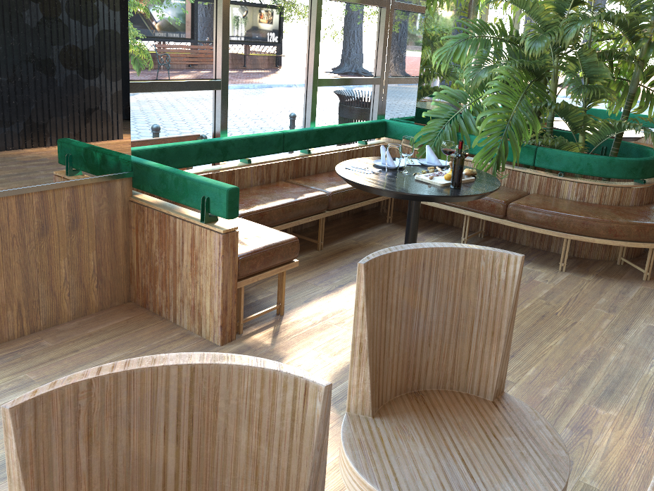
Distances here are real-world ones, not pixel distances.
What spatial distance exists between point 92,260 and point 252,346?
1.01 m

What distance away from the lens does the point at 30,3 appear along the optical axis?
9.58 ft

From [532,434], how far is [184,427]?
2.98 feet

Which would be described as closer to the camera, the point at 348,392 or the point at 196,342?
the point at 348,392

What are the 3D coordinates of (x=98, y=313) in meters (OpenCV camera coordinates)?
(-1.27, 0.38, 3.64)

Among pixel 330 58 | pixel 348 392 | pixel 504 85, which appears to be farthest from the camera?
pixel 330 58

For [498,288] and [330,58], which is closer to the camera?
[498,288]

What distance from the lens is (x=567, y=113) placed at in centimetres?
516

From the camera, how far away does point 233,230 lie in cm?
320

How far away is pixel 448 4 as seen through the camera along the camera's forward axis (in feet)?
18.6

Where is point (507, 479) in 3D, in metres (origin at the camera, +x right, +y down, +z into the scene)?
(0.40, 0.52, 1.39)

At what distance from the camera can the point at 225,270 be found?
10.6 ft

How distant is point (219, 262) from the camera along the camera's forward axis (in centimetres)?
321

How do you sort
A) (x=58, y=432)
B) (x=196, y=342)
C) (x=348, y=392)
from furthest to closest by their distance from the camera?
(x=196, y=342) > (x=348, y=392) > (x=58, y=432)

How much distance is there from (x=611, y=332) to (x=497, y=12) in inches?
198

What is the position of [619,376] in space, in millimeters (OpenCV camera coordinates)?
(1536, 690, 3233)

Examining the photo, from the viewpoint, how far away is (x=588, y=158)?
4.71m

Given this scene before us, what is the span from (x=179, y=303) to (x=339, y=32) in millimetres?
2906

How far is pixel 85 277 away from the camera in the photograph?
3539mm

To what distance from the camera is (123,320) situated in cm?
357

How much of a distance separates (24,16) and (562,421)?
3083 millimetres

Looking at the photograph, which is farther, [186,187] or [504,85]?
[504,85]

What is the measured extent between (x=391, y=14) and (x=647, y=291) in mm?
3268
